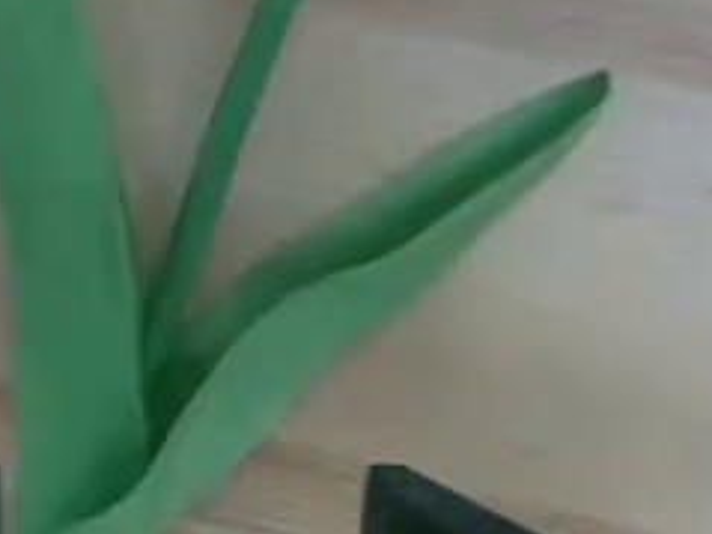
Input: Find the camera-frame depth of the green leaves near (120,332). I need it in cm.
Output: 12.2
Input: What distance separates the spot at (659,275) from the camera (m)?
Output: 0.131
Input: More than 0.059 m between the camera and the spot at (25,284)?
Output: yes
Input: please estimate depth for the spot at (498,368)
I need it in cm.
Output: 13.1
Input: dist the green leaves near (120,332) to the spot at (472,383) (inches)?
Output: 1.8
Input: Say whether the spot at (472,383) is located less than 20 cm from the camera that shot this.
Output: yes
